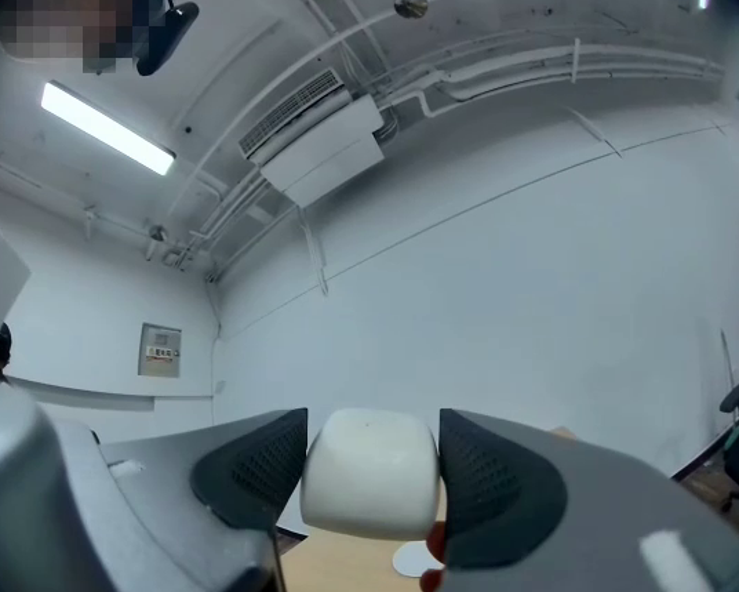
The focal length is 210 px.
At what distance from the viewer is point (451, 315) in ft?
3.544

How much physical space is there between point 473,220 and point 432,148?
31.73 inches

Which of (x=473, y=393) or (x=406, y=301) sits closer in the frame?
(x=473, y=393)

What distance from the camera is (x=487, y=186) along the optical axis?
1.179 meters

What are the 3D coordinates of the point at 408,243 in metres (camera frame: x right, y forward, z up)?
(0.253, 1.325, 0.343)

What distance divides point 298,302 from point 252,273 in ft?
2.763

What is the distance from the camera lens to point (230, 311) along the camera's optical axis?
6.887 feet

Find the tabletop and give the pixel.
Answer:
(349, 591)

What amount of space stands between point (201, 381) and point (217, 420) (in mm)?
472

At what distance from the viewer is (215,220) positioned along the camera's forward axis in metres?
1.674

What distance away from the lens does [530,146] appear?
1.098m

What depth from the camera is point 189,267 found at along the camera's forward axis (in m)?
2.005

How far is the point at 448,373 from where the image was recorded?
99.9cm

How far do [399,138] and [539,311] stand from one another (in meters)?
1.818

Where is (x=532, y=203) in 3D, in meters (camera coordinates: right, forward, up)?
(0.977, 1.015, 0.576)

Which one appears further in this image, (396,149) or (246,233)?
(246,233)

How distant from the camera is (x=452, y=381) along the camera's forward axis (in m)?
0.978

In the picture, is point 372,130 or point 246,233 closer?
point 372,130
